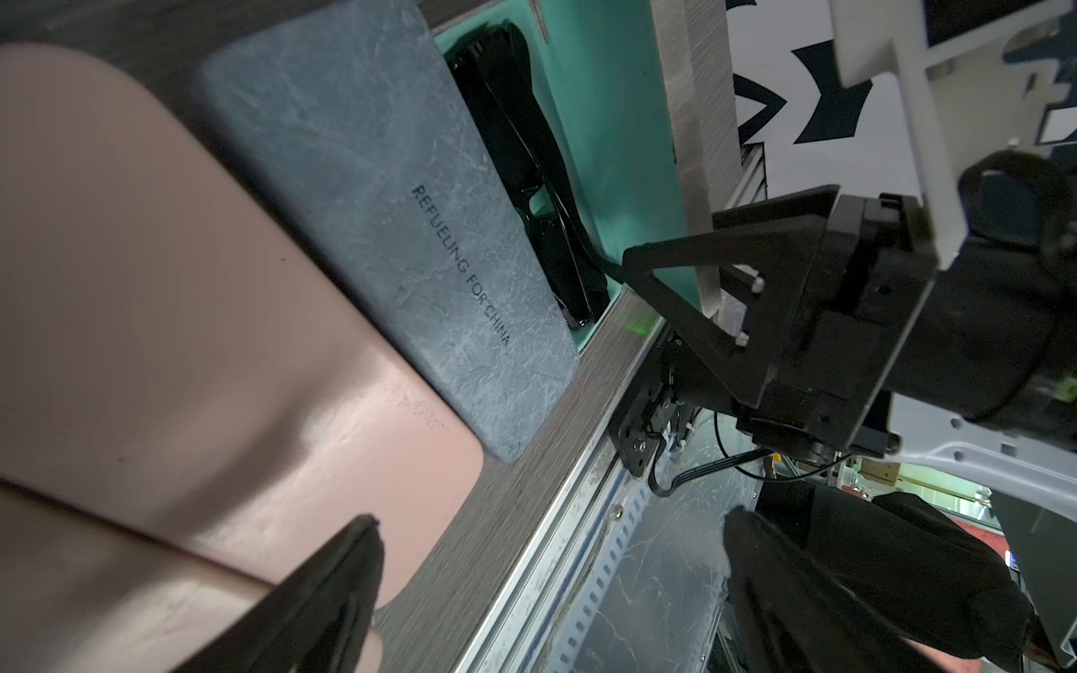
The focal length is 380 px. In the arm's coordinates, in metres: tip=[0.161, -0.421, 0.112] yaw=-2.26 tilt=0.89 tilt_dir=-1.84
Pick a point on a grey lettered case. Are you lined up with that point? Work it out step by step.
Grey lettered case: at (331, 101)
Where the gripper would land if lowered straight down: (418, 455)
Offset right in the picture: about -0.023 m
Offset up in the picture: about 0.104 m
Picture right, in the arm's axes = (cos(yaw), sin(yaw)) = (cos(-2.26), sin(-2.26)) = (-0.636, -0.772)
Picture up, in the arm's axes = (-sin(yaw), cos(yaw)) = (0.772, -0.636)
Move = offset right * picture right + offset up * picture up = -0.023 * (-0.636, -0.772) + 0.104 * (0.772, -0.636) = (0.095, -0.048) m
Goal = tip + move = (0.161, -0.421) + (0.095, -0.048) = (0.256, -0.469) m
Length of the move = sqrt(0.095^2 + (-0.048)^2) = 0.106 m
Lined up (within 0.02 m)? 0.106 >= 0.02, so no
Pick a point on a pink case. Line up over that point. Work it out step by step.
Pink case: at (215, 410)
Where the gripper would land if lowered straight down: (418, 455)
Offset right in the picture: about -0.053 m
Offset up in the picture: about 0.031 m
Picture right, in the arm's axes = (cos(yaw), sin(yaw)) = (cos(-2.26), sin(-2.26)) = (-0.636, -0.772)
Picture up, in the arm's axes = (-sin(yaw), cos(yaw)) = (0.772, -0.636)
Move = offset right * picture right + offset up * picture up = -0.053 * (-0.636, -0.772) + 0.031 * (0.772, -0.636) = (0.058, 0.021) m
Goal = tip + move = (0.161, -0.421) + (0.058, 0.021) = (0.219, -0.400) m
Length of the move = sqrt(0.058^2 + 0.021^2) = 0.062 m
Lined up to begin with (within 0.02 m)? 0.062 >= 0.02, so no
